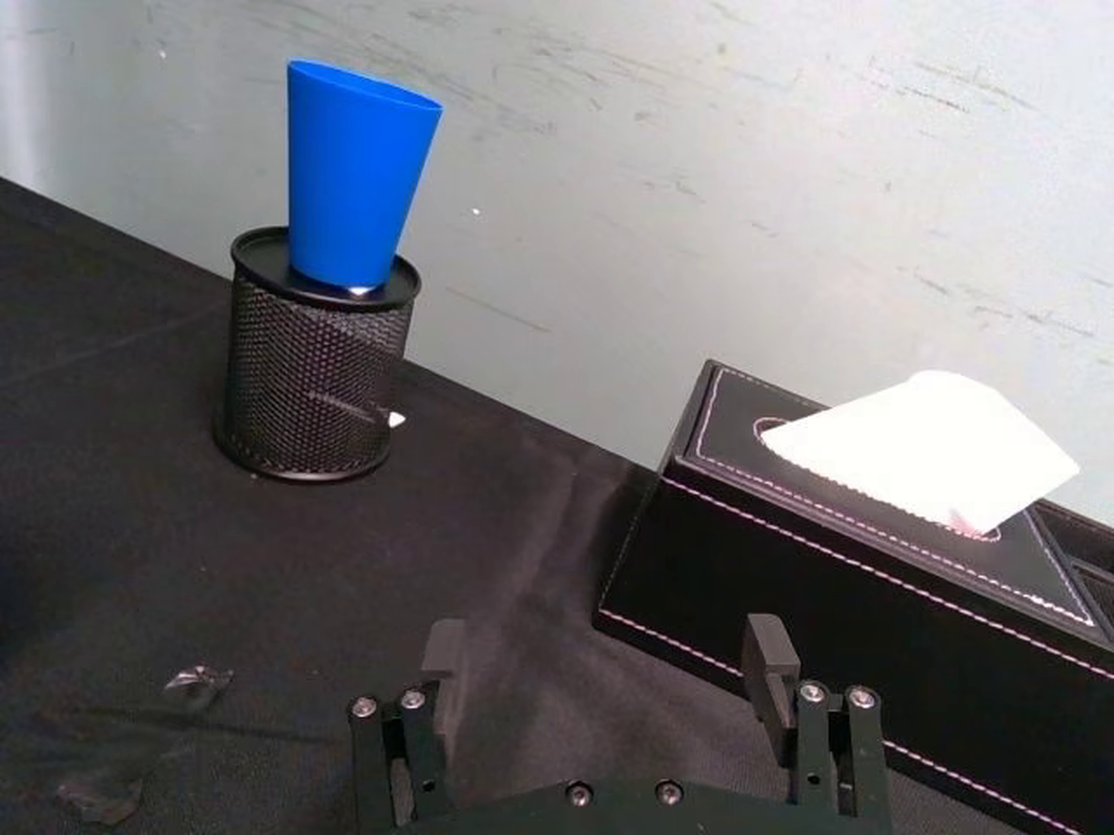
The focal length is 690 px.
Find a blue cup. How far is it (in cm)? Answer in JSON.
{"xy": [361, 131], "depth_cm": 26.3}
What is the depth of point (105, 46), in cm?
77.7
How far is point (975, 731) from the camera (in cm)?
26.5
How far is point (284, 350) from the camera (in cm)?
29.4
